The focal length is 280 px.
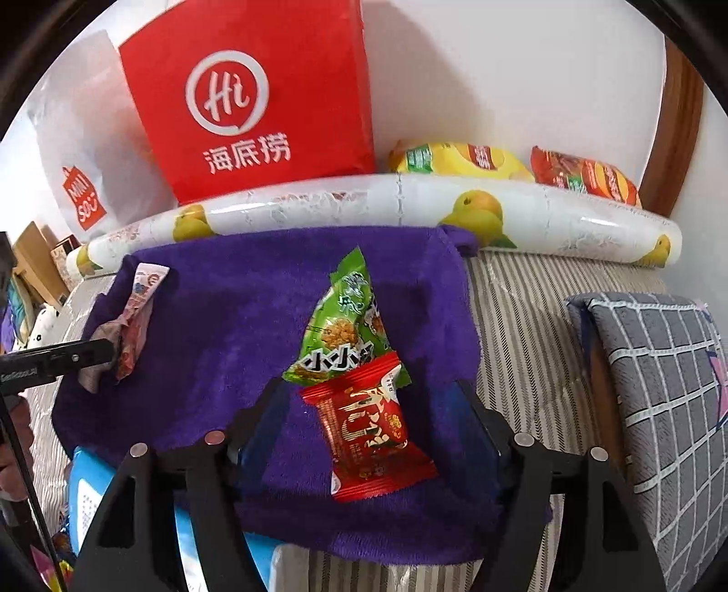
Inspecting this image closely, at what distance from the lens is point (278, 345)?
0.19m

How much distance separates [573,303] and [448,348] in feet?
0.40

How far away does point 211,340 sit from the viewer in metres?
0.19

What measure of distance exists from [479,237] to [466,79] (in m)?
0.22

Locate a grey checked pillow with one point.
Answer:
(659, 410)

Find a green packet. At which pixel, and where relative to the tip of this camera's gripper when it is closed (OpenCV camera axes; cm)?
(345,328), offset (-1.3, -2.7, 1.0)

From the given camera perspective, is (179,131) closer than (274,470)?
No

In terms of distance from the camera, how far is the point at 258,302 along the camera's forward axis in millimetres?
212

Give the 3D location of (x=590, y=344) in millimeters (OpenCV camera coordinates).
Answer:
(160, 25, 156)

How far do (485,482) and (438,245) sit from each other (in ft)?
0.51

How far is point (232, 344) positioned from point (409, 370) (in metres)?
0.13

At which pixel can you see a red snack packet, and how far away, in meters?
(368, 432), 0.125 meters

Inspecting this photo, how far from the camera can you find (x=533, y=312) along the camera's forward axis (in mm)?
199

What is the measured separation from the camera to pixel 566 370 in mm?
166

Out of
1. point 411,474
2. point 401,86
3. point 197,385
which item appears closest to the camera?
point 411,474

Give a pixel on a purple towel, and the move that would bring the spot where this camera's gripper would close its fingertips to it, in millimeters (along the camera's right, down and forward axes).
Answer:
(237, 310), offset (-109, -36, 81)

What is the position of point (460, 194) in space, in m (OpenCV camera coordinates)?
(0.068, -0.086, 0.190)

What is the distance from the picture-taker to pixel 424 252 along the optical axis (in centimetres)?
19.7

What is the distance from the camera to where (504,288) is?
0.22 metres

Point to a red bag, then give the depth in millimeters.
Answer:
(255, 95), 165 millimeters

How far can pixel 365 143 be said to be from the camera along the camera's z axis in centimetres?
21.6

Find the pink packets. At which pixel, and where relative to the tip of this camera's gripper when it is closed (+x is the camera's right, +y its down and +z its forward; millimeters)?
[132, 328], offset (-213, -20, 54)

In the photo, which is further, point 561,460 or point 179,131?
point 179,131
